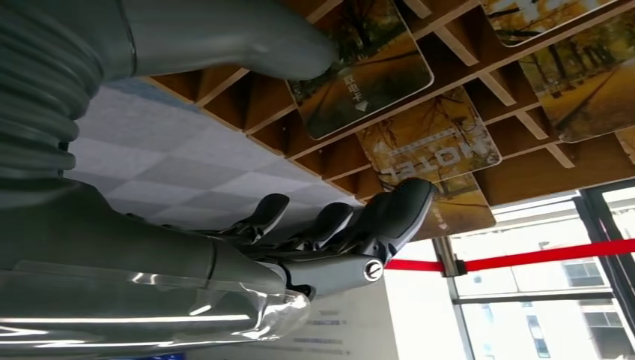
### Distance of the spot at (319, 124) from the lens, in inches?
4.9 inches.

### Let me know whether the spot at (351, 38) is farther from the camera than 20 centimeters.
No.

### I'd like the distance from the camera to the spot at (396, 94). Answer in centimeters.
10.8 centimeters.

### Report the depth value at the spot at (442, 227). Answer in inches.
7.2 inches.

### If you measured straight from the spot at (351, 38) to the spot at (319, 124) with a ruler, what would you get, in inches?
1.3 inches.

